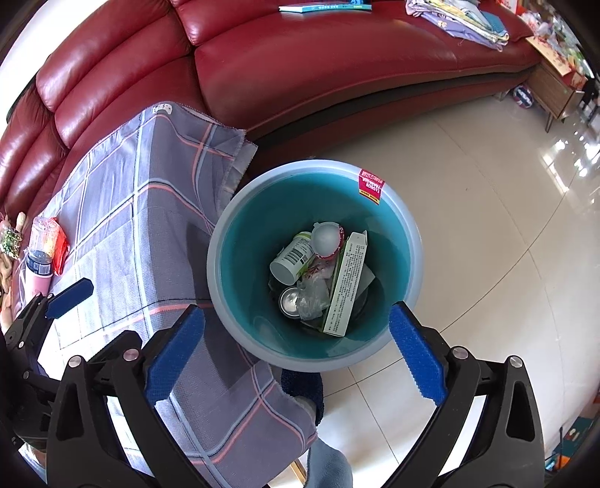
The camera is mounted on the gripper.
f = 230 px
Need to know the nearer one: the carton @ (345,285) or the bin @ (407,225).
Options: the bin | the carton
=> the bin
